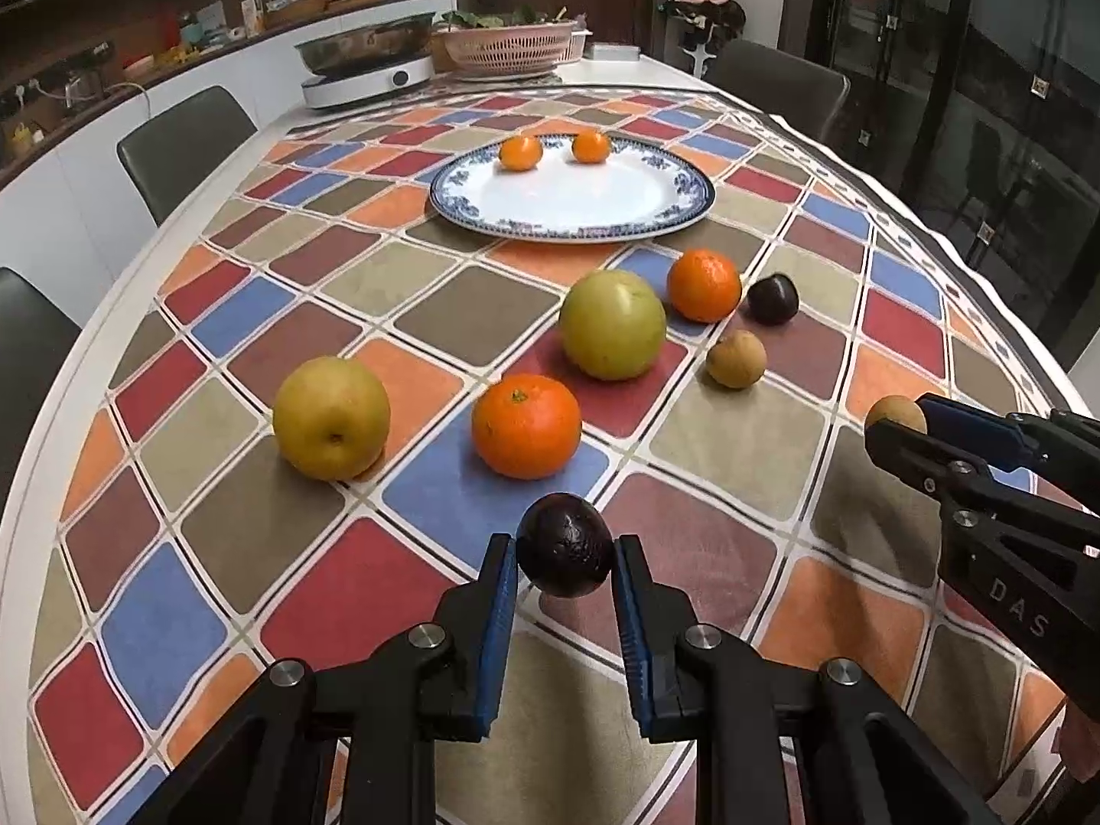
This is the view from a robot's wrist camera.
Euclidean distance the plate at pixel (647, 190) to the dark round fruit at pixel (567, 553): 32 centimetres
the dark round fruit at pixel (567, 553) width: 3 centimetres
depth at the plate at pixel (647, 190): 33 centimetres
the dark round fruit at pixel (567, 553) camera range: 11 centimetres
